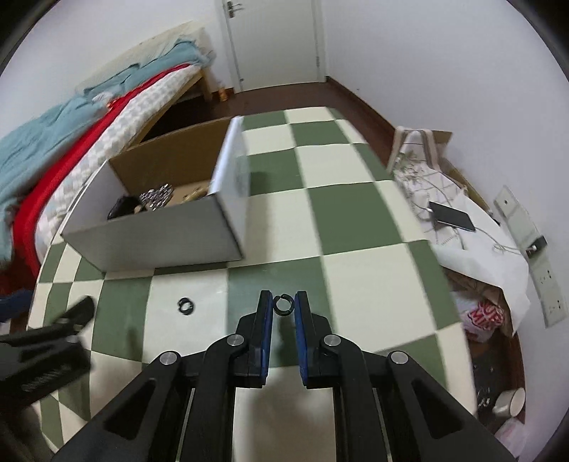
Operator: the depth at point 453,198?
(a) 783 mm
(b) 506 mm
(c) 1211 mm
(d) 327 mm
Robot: (b) 506 mm
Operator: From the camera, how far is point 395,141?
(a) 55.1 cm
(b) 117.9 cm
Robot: (a) 55.1 cm
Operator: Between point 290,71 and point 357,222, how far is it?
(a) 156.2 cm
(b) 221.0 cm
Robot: (b) 221.0 cm
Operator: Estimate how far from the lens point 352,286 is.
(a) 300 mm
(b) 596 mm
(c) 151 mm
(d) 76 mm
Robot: (c) 151 mm
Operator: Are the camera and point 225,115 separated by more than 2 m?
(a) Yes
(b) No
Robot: (b) No
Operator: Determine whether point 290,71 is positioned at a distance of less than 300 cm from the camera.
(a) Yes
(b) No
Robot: (a) Yes
